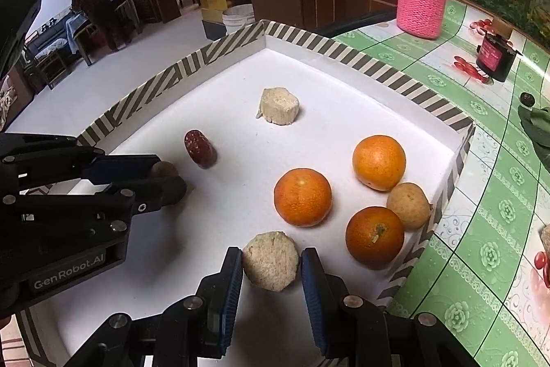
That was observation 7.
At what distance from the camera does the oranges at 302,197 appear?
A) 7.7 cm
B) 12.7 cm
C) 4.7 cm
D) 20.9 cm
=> B)
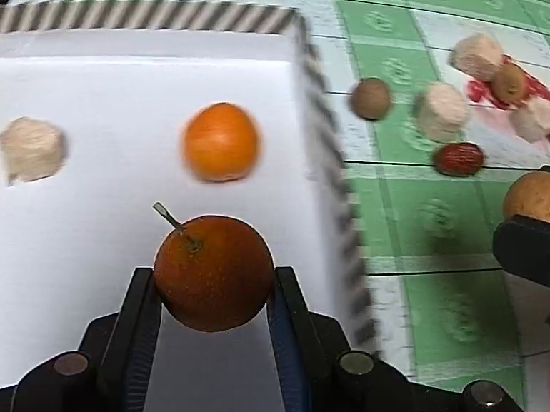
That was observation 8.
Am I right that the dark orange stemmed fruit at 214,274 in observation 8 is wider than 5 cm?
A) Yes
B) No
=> B)
